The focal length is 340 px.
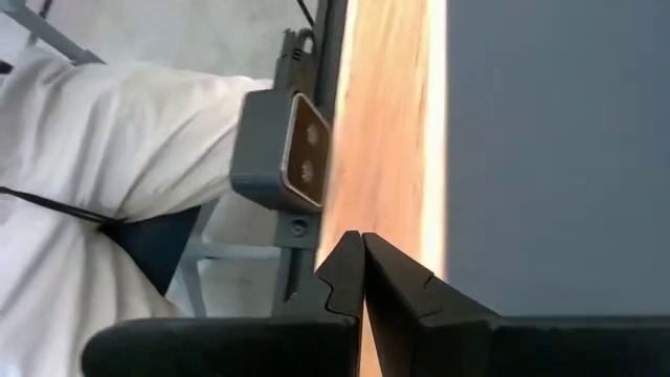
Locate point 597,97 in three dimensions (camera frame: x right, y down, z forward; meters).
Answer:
(0.122, -0.042, 0.155)

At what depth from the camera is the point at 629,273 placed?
0.440 ft

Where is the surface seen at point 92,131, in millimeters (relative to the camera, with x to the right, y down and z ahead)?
(-255, -61, 356)

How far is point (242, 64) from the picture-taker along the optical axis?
1.288 m

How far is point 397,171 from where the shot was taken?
0.172m

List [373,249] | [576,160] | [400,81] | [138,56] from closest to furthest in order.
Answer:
[373,249] < [576,160] < [400,81] < [138,56]

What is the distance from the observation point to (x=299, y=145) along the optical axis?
14.3cm

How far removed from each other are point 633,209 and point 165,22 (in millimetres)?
1734

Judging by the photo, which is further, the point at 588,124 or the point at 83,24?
the point at 83,24

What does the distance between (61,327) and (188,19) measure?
1.451 meters

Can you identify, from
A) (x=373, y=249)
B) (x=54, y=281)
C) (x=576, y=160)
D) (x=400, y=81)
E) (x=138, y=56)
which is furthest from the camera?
(x=138, y=56)

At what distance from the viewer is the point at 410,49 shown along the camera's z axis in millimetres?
189

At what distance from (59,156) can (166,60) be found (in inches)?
48.61

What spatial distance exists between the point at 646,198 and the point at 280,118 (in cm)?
15.5

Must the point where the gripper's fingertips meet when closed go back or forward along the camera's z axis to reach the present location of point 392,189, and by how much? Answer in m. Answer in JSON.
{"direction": "forward", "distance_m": 0.061}

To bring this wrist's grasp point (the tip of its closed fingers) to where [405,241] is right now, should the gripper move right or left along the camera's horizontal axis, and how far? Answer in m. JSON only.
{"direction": "right", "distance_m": 0.024}

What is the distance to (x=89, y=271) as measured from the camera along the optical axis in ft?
1.158

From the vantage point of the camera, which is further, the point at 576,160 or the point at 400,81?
the point at 400,81

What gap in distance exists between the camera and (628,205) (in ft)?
0.460

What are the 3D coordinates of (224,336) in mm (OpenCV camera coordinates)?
(-11, 15, 33)

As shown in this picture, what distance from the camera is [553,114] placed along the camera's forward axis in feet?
0.521

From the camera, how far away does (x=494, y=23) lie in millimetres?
180

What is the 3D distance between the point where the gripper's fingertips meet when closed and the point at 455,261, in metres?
0.065

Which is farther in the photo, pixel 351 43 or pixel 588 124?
pixel 351 43

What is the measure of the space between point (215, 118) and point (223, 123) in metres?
0.010

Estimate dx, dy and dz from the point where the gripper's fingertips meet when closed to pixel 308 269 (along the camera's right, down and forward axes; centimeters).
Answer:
(-2.3, 2.2, 5.9)

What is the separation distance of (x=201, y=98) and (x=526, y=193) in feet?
1.132
